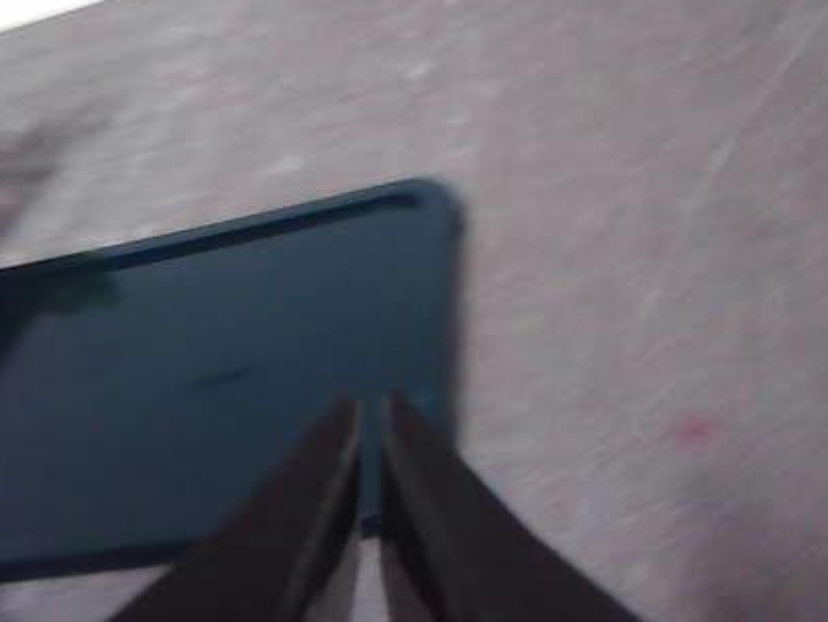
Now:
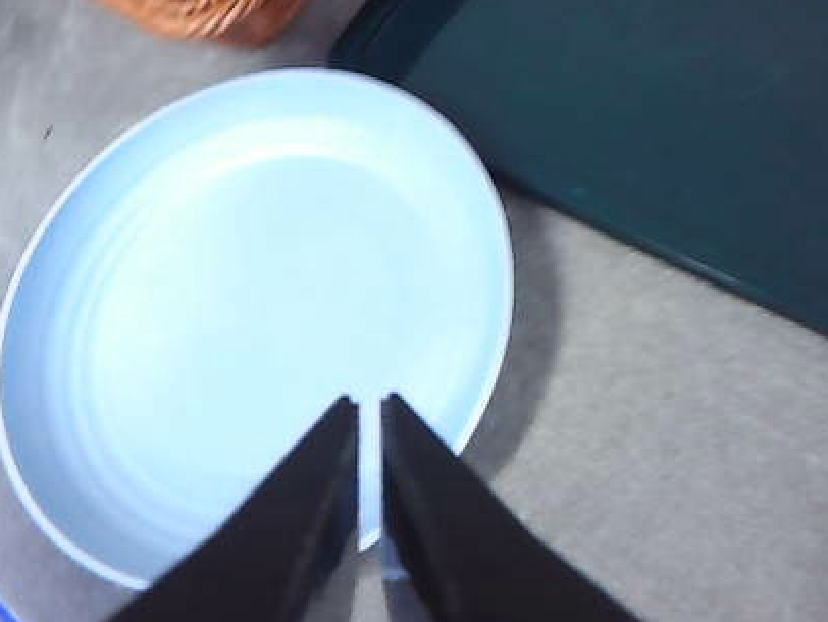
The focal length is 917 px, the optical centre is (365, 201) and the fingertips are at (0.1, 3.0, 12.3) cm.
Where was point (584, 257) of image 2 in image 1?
[41, 605]
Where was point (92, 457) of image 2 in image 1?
out of view
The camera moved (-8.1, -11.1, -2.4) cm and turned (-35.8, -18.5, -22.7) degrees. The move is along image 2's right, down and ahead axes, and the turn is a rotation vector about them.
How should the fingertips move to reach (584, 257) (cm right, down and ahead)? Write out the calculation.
Match in image 1: (41, 605)
Lens distortion: small
With the camera's turn undone = (41, 605) rotated by (35.8, 18.5, 22.7) degrees = (350, -75)
Shift in y = -75 - 257 = -332 px
Pixels from centre = -75 - 201 = -276 px
Depth = (focal length * move down - pixels from centre * move ahead) / shift = (917 * (-11.1) - (-276) * (-2.4)) / (-332) = (-10178.7 - 662.4) / (-332) = -10841.1 / (-332) = 32.7 cm
Right of the camera = (x - centre x) * depth / focal length = (584 - 365) * 32.7 / 917 = 7.8 cm
Down from the camera = (y - centre y) * depth / focal length = (257 - 201) * 32.7 / 917 = 2.0 cm
From the fingertips = (right, down, depth) - fingertips = (7.8, 2.0, 32.7) - (0.1, 3.0, 12.3) = (7.7, -1.0, 20.4) cm
Is that point where the fingertips would close? no
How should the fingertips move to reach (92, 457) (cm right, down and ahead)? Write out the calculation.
Match in image 1: out of view, so can't triangulate
Depth by eye ~ 34.3 cm
Right of the camera = (x - centre x) * depth / focal length = (92 - 365) * 34.3 / 917 = -10.2 cm
Down from the camera = (y - centre y) * depth / focal length = (457 - 201) * 34.3 / 917 = 9.6 cm
From the fingertips = (right, down, depth) - fingertips = (-10.2, 9.6, 34.3) - (0.1, 3.0, 12.3) = (-10.3, 6.6, 22.0) cm
Is that point where the fingertips would close? no
